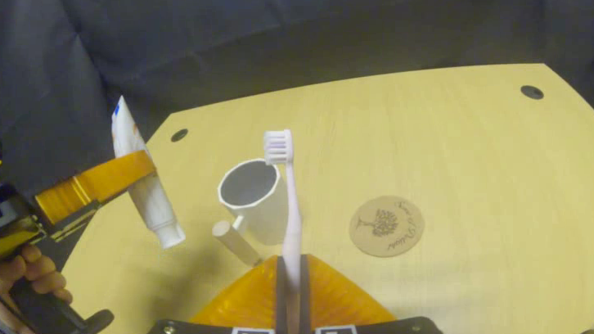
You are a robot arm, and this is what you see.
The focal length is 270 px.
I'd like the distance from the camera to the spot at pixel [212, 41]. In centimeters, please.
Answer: 58.8
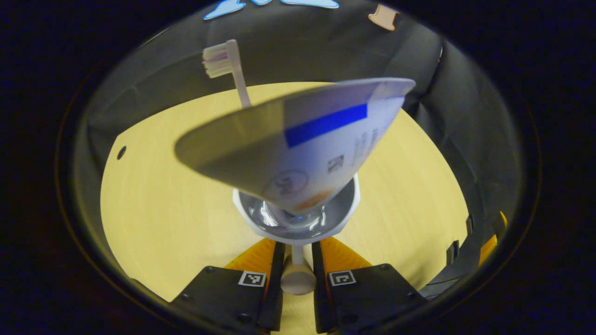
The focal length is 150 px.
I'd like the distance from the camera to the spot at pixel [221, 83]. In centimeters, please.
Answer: 35.2
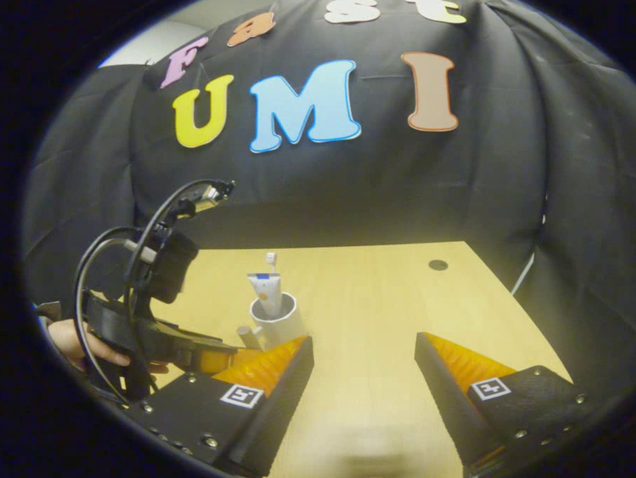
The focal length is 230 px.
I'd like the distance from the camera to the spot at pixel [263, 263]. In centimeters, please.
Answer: 64.5
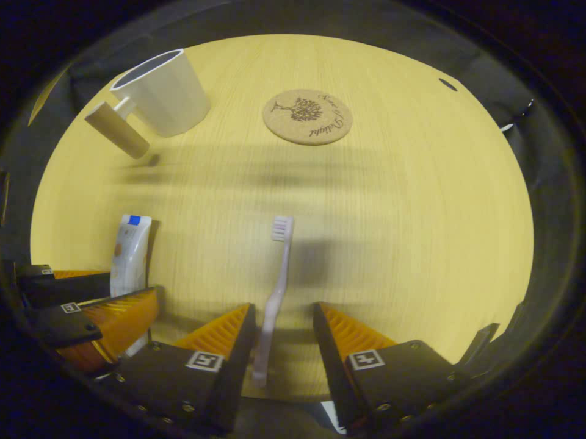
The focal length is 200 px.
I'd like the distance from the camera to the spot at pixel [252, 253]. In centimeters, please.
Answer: 13.9
